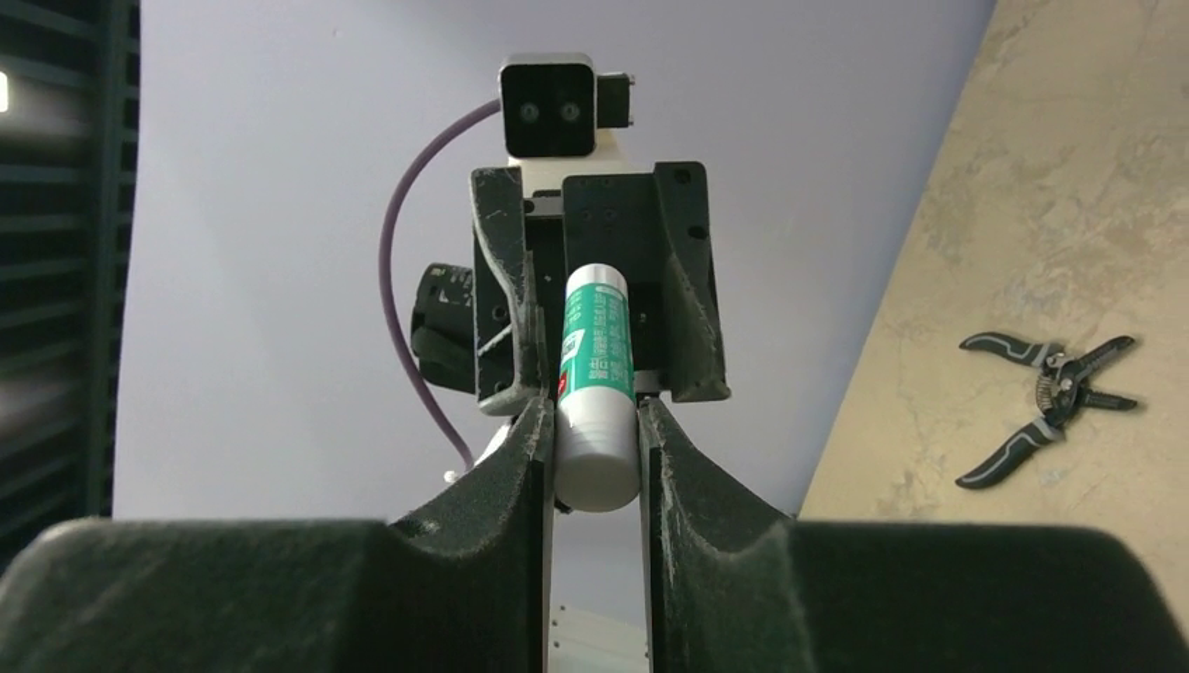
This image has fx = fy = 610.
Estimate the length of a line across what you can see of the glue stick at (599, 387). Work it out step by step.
True size ≈ 1.8 cm
Opposite edges: (558, 387), (633, 387)
Size in the image = 633 − 558 = 75 px
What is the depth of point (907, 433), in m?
0.605
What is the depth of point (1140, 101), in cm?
42.2
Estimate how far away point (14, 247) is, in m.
2.195
